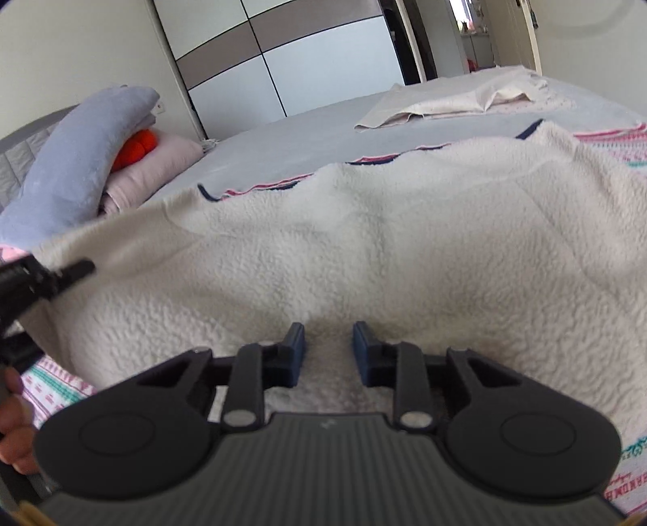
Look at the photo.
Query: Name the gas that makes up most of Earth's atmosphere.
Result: Nitrogen
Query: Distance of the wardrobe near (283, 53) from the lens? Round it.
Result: In this image, the depth of the wardrobe near (283, 53) is roughly 165 centimeters.
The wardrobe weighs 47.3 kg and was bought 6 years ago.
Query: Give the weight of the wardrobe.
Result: 47.3 kg
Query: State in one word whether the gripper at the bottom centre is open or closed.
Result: Open
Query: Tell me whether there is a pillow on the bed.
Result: Yes, there is a pillow on the bed.
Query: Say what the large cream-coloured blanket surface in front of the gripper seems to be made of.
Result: It seems to be made of soft, fluffy fleece.
